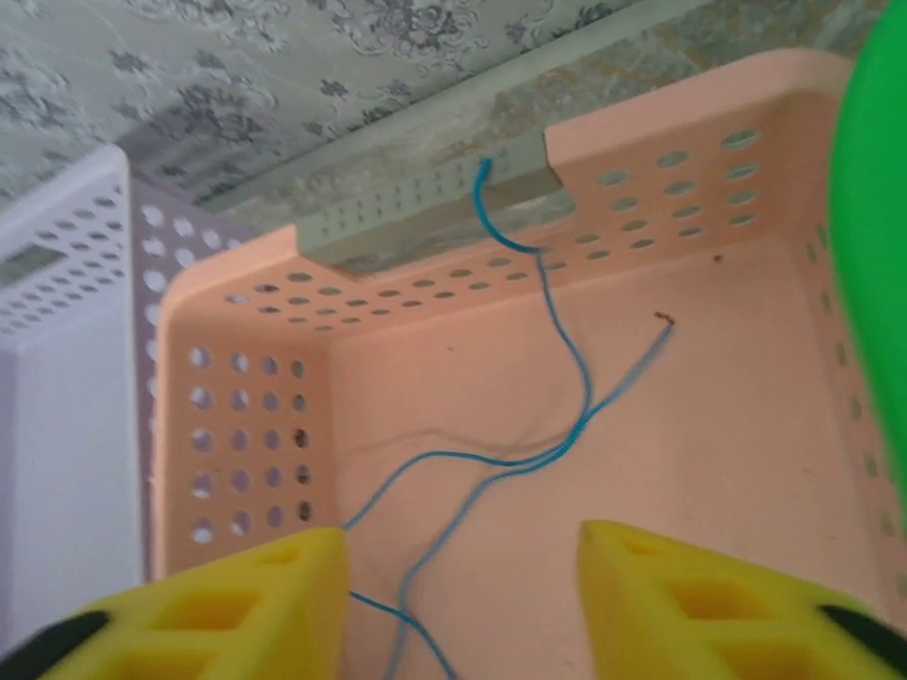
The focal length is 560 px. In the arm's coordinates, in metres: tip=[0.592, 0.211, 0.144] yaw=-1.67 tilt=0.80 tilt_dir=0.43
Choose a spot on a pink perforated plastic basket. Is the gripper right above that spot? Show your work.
Pink perforated plastic basket: at (309, 376)
Spot straight below the gripper: (612, 506)
Gap right in the picture ≈ -0.122 m
Gap up in the picture ≈ 0.054 m
Picture right, in the arm's axes = (cos(yaw), sin(yaw)) = (cos(-1.67), sin(-1.67)) = (-0.099, -0.995)
Picture up, in the arm's axes = (-sin(yaw), cos(yaw)) = (0.995, -0.099)
Move = gap right * picture right + gap up * picture up = -0.122 * (-0.099, -0.995) + 0.054 * (0.995, -0.099) = (0.066, 0.116) m
New position = tip + move = (0.592, 0.211) + (0.066, 0.116) = (0.658, 0.327) m
Distance to move = sqrt(0.066^2 + 0.116^2) = 0.133 m
Lined up (within 0.02 m)? 0.133 >= 0.02, so no
